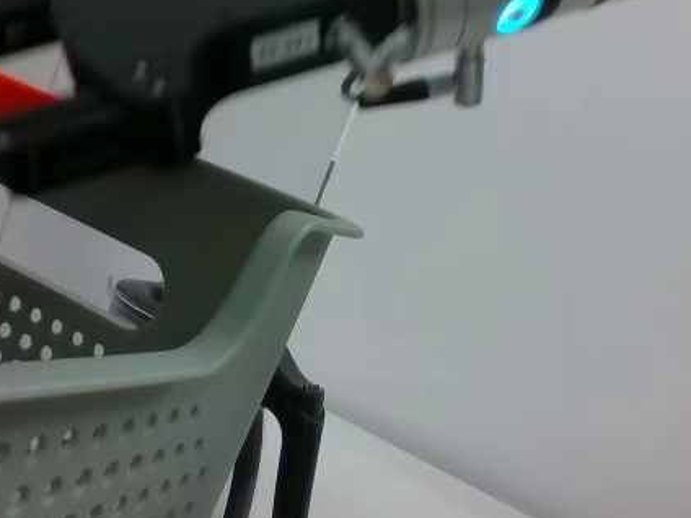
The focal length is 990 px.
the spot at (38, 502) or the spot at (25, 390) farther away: The spot at (38, 502).
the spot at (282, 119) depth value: 856 mm.
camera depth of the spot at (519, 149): 840 mm.
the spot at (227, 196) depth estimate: 319 mm.
